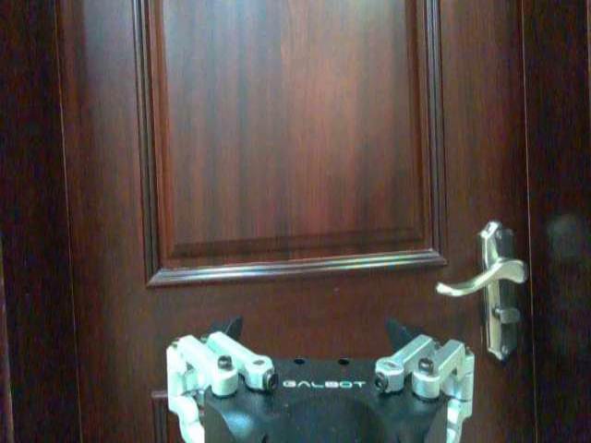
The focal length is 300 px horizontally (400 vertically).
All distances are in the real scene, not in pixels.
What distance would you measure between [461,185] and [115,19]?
54.0 cm

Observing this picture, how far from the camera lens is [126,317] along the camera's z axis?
447mm

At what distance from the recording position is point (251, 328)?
17.36 inches

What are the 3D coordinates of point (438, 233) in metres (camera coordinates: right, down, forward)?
(0.197, 0.009, 0.431)

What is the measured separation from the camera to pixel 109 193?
17.61 inches

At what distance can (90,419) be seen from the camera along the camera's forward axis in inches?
17.63

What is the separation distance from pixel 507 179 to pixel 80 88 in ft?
2.068

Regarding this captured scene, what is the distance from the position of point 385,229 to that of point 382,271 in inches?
1.81

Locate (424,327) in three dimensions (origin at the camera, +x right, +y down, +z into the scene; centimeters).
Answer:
(17.7, 11.0, 43.1)

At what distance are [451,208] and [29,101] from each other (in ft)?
1.928

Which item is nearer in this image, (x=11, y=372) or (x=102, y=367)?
(x=11, y=372)

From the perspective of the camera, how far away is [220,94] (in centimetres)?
44.4

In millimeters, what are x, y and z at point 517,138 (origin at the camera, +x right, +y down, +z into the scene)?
(305, -91, 422)

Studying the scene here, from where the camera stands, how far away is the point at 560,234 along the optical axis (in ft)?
1.217

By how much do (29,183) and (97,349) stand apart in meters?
0.196

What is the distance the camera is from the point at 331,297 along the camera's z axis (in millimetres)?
436

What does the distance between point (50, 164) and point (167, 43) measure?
0.691 feet

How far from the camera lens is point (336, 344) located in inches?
17.18

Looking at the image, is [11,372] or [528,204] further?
[528,204]

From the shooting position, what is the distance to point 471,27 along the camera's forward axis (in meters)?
0.426
